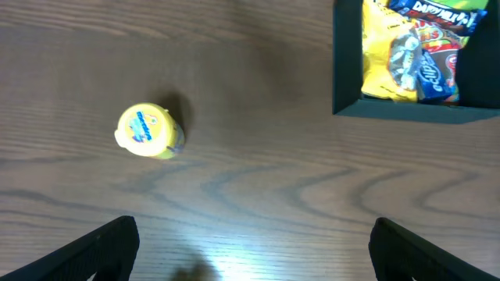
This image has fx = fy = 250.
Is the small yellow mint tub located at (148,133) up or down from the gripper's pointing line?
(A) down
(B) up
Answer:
A
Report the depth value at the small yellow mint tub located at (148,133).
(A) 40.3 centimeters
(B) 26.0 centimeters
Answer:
B
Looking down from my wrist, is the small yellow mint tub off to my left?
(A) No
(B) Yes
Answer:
B
